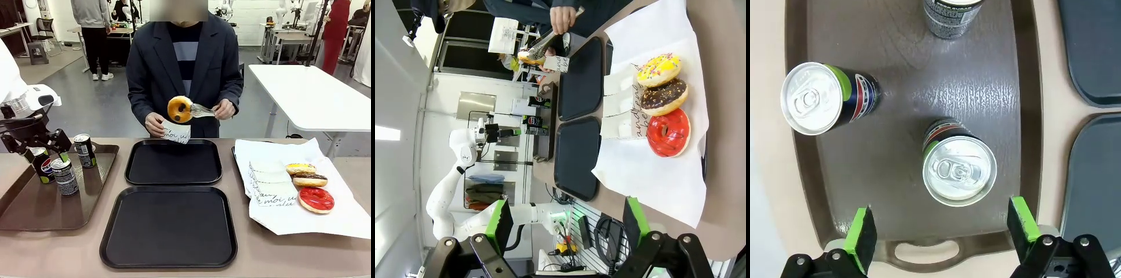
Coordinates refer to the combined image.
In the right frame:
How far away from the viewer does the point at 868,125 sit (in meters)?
0.277

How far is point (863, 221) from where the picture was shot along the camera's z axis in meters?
0.118

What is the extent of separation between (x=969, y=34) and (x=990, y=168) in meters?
0.166

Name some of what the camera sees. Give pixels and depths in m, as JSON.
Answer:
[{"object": "Pepsi can", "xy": [819, 98], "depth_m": 0.155}, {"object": "grey can", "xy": [957, 169], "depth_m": 0.165}]

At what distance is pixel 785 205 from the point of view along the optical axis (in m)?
0.300

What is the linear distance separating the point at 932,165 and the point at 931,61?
14.5cm

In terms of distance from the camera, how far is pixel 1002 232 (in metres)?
0.313

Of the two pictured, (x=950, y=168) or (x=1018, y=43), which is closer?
(x=950, y=168)

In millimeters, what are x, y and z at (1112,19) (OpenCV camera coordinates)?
(255, -172, 256)

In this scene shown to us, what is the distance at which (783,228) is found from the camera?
0.309 metres

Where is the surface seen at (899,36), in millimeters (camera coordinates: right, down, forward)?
(-41, -115, 257)

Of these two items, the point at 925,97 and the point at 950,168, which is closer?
the point at 950,168

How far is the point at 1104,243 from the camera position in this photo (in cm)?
33.4

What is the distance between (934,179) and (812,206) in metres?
0.199

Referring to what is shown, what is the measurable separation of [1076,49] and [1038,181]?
6.90 inches

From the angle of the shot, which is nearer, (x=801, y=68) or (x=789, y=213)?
(x=801, y=68)

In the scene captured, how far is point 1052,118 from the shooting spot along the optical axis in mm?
286

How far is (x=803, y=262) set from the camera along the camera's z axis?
0.273 feet
